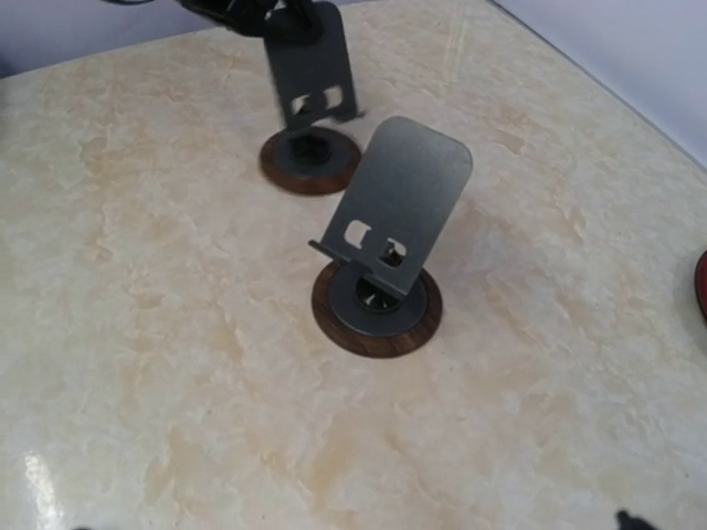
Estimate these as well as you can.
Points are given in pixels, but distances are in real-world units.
The straight-line distance between point (401, 378) and point (74, 278) is 9.9 inches.
The straight-line distance between point (50, 301) and point (478, 308) is 12.4 inches.
The straight-line distance between point (315, 508) and point (17, 441) is 7.6 inches.
In camera coordinates, point (50, 301) has a depth of 15.2 inches.
In this photo, of point (621, 298) and point (401, 378), the more distant one is point (621, 298).
Between point (74, 278) and point (315, 508), the one more in the foreground is point (315, 508).
